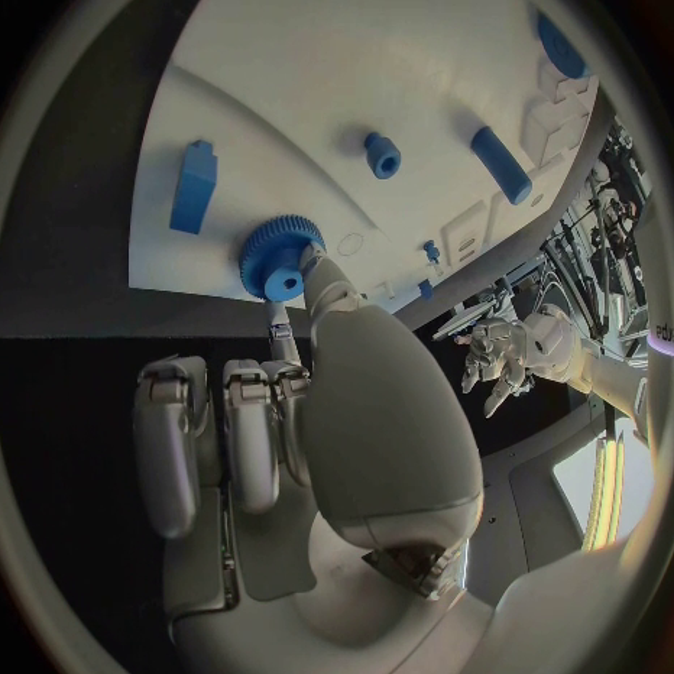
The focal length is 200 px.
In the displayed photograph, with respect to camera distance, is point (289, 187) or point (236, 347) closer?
point (289, 187)

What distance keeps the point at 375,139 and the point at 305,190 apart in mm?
44

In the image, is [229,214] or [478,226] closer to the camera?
[229,214]

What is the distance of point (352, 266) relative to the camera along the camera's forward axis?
182mm

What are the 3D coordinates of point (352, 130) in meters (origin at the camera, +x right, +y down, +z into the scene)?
(0.007, -0.070, 0.065)

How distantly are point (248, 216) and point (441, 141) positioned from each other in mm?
112

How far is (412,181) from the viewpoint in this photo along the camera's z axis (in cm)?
10.0

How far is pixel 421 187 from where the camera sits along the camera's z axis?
0.107m

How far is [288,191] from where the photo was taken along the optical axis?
91mm

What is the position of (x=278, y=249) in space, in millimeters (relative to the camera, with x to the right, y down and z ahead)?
(-36, -44, 114)

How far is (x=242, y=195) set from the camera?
8.1 cm

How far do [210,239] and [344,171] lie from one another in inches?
3.20

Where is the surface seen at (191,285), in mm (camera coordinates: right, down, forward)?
(-107, -31, 118)

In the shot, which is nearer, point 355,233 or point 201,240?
point 201,240

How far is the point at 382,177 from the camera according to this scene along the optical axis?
0.072 metres

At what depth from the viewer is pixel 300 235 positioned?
11.2 cm

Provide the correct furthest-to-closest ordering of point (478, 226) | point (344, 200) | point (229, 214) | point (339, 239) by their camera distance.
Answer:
point (478, 226) > point (339, 239) > point (344, 200) > point (229, 214)

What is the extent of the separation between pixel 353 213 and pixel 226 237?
83 mm

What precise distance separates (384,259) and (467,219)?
3.82 inches

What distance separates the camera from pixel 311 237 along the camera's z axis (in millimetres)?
117

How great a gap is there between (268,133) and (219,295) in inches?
4.53

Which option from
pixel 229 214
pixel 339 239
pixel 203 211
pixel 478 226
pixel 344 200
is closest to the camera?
pixel 203 211

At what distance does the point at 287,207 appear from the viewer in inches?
3.92
